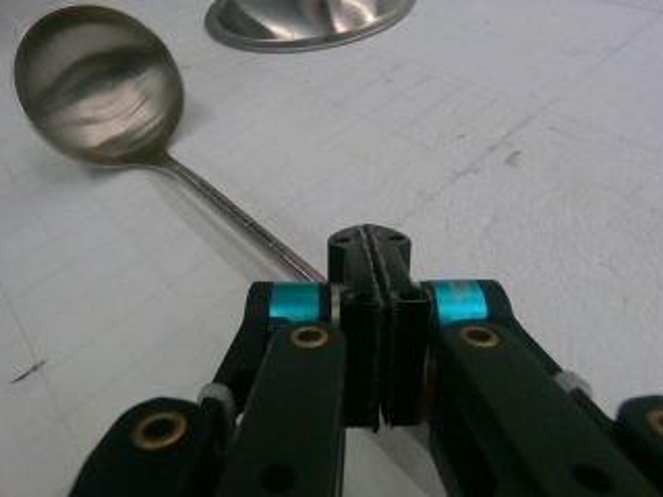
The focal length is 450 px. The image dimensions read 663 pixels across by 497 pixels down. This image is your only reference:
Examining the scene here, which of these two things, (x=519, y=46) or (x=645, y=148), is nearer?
(x=645, y=148)

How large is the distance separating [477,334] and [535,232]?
105 mm

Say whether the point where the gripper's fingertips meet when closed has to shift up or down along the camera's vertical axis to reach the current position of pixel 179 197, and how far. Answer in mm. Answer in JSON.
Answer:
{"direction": "up", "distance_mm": 28}

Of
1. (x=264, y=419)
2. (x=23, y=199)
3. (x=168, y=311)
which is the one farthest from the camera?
(x=23, y=199)

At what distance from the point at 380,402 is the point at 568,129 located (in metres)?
0.171

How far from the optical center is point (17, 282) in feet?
0.555

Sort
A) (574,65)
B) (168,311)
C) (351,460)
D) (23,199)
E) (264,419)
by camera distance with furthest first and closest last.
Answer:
(574,65) > (23,199) > (168,311) > (351,460) > (264,419)

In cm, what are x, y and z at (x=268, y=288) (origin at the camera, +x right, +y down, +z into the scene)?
(-1.2, 0.8, 8.5)

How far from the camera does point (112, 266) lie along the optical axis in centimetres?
17.0

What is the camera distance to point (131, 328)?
0.490 feet

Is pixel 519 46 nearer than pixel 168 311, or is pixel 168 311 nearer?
pixel 168 311

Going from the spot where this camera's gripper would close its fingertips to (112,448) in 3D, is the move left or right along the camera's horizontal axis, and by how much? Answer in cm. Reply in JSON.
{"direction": "left", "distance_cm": 3.1}

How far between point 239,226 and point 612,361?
0.429 ft

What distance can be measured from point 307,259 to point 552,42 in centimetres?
19.4

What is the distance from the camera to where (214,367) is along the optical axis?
13.7cm

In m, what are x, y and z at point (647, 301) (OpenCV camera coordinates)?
(0.095, 0.016, 0.137)

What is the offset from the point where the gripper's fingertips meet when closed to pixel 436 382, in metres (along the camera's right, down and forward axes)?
(0.011, 0.015, -0.040)

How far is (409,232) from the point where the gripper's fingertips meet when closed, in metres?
0.060

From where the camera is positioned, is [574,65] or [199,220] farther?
[574,65]

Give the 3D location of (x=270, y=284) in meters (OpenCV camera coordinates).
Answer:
(-0.012, 0.007, 0.086)

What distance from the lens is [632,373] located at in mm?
123

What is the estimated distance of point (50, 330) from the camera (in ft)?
0.501

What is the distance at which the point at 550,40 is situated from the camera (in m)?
0.249

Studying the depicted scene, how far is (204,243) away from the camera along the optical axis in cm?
17.3

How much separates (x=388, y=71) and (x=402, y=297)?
0.661ft

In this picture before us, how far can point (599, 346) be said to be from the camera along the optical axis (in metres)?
0.129
